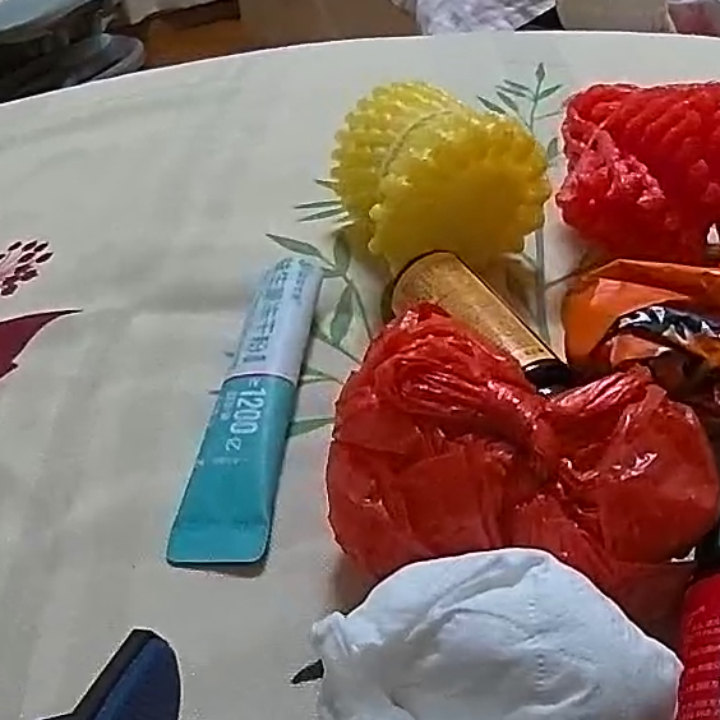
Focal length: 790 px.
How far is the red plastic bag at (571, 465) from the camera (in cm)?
14.6
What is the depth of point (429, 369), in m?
0.14
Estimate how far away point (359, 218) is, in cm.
23.4
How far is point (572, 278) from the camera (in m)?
0.23
